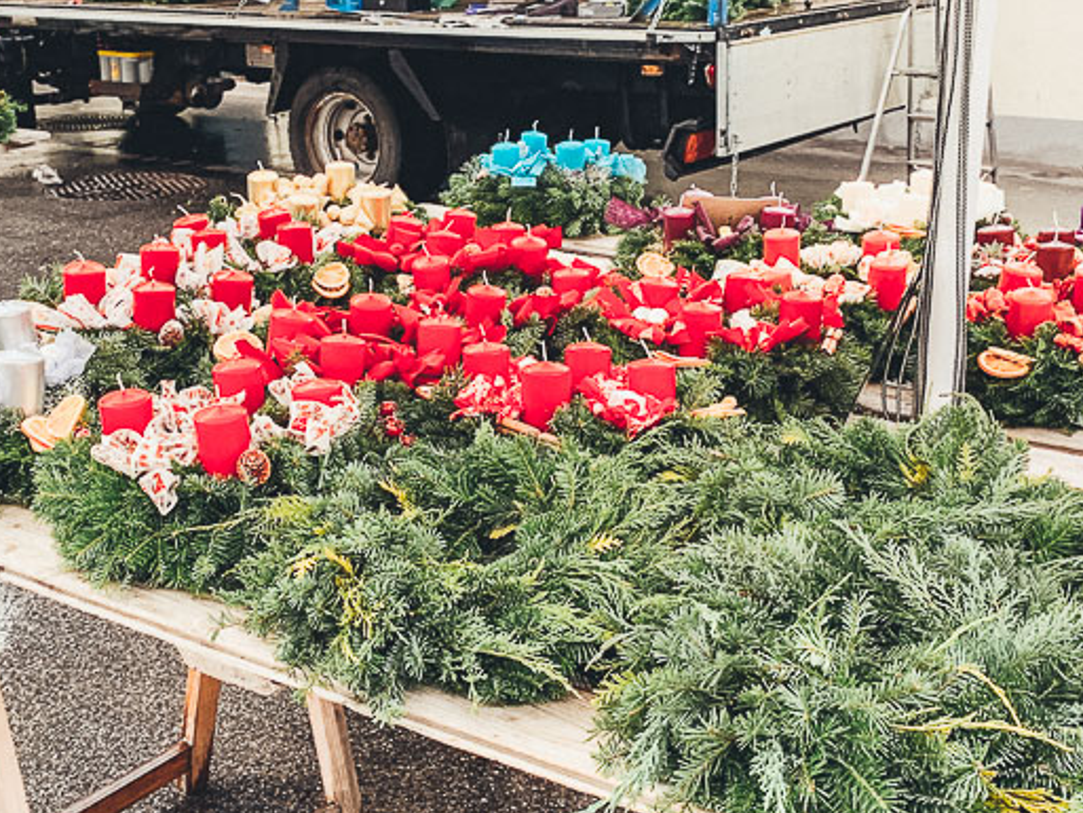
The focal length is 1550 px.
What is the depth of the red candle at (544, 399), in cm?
209.0
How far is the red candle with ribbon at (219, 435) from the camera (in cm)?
187.4
